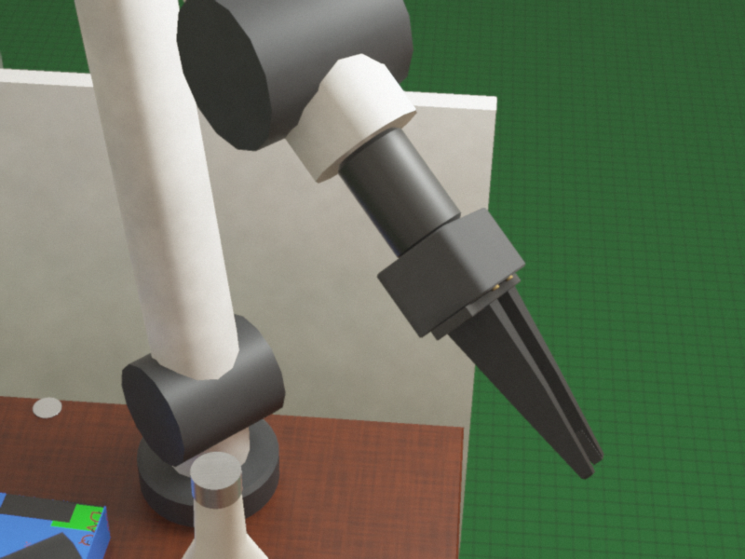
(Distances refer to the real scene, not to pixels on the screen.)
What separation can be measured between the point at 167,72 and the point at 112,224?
416mm

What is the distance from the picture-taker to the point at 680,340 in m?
2.608

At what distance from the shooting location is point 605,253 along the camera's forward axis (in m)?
2.782

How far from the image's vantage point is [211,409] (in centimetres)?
118.7

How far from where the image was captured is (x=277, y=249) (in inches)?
57.28

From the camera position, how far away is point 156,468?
126.1 centimetres

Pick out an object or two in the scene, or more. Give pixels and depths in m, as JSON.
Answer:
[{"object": "coin", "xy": [47, 408], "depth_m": 1.357}]

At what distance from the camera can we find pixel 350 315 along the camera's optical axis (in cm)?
150.2

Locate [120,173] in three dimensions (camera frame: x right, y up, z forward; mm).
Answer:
(-181, 76, 1100)

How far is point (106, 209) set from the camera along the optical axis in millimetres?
1439

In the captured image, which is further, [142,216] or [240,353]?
[240,353]

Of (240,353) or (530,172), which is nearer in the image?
(240,353)

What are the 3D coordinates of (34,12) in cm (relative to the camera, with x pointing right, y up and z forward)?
(-74.6, 59.0, 339.0)

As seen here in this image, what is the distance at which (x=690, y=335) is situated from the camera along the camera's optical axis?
261.8 centimetres

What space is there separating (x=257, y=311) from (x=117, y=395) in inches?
7.83

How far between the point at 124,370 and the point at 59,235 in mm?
292

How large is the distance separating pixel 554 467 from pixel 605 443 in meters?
0.100
